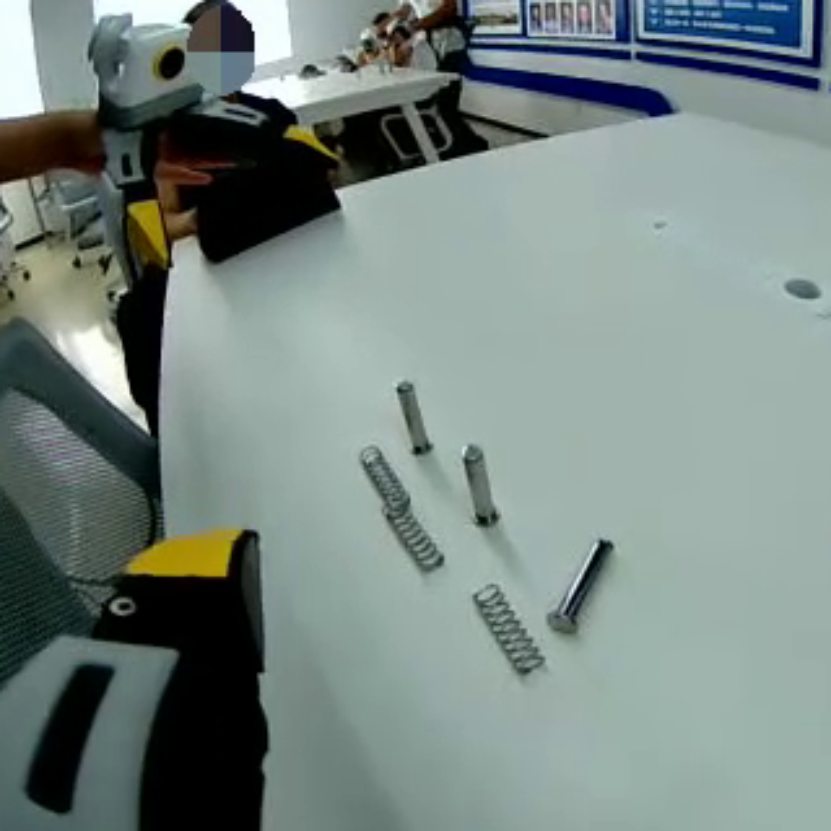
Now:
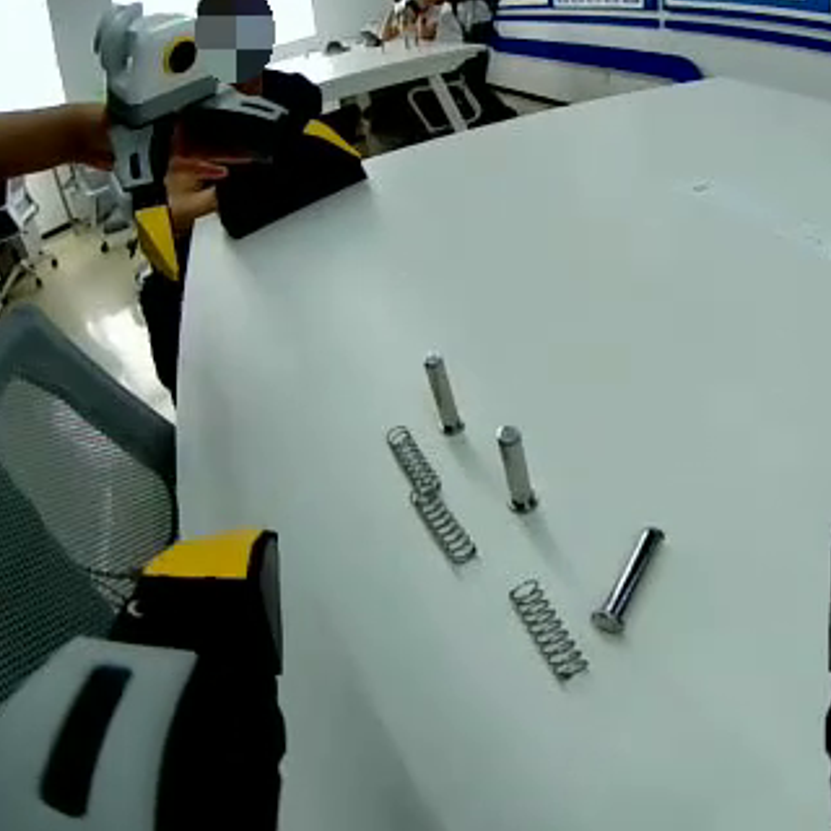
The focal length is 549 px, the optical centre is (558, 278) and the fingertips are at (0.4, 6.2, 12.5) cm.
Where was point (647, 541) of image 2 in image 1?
[598, 551]
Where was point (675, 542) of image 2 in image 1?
[624, 553]
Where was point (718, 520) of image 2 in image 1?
[667, 533]
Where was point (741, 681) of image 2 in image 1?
[689, 678]
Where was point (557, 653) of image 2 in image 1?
[516, 650]
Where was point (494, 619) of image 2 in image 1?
[459, 620]
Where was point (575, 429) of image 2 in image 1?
[534, 450]
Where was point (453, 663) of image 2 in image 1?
[421, 660]
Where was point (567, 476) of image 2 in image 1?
[528, 493]
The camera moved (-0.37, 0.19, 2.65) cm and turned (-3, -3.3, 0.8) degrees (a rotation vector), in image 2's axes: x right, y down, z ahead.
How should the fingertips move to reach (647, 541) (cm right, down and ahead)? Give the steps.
Match in image 1: (598, 551)
Lens distortion: too large to triangulate
Depth ≈ 24.8 cm
Right of the camera ≈ 4.5 cm
Down from the camera ≈ 13.1 cm
From the fingertips = (right, down, depth) - fingertips = (4.5, 13.1, 24.8) - (0.4, 6.2, 12.5) = (4.1, 6.9, 12.3) cm
Would closing now pinch that exact spot? no
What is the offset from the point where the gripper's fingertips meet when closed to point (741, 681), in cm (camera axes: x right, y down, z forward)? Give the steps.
Match in image 1: (689, 678)
Lens distortion: too large to triangulate
Depth ≈ 18.1 cm
Right of the camera ≈ 8.0 cm
Down from the camera ≈ 17.5 cm
From the fingertips = (right, down, depth) - fingertips = (8.0, 17.5, 18.1) - (0.4, 6.2, 12.5) = (7.6, 11.3, 5.6) cm
Would closing now pinch that exact spot? no
